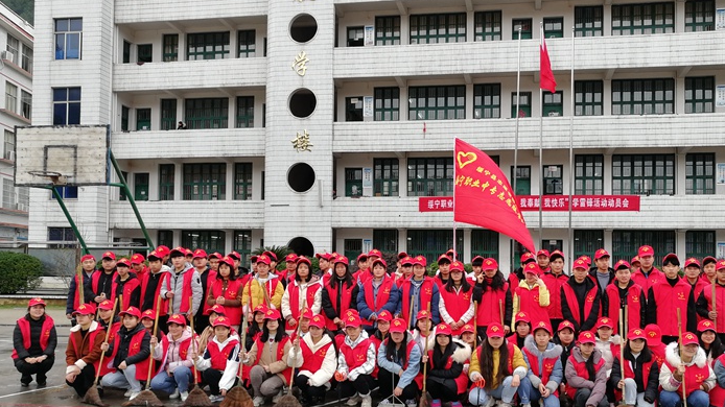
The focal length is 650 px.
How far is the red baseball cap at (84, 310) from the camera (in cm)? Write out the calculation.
Opposite edges: (74, 310), (96, 310)
Actual size ≈ 24.8 cm
Size in pixels = 96 - 74 = 22 px
Depth = focal length · actual size / size in pixels = 650 · 24.8 / 22 = 732.7 cm
